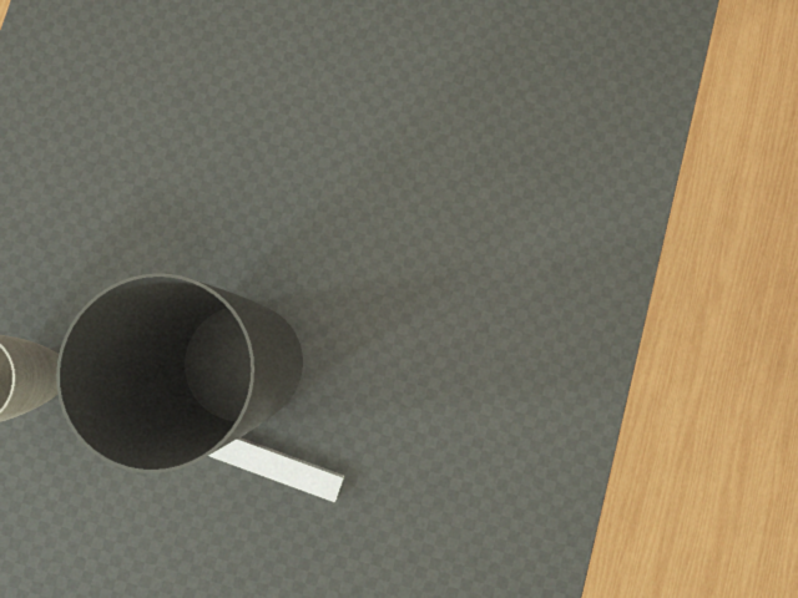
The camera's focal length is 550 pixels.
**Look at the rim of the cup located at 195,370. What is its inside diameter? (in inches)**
4

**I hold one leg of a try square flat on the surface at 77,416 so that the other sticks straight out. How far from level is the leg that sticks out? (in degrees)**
0

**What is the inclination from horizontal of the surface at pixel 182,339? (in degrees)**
87

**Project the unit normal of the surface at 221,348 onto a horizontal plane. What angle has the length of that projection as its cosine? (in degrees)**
90

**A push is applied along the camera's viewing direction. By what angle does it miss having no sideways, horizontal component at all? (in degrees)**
5

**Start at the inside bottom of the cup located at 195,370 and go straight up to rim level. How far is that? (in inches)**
6

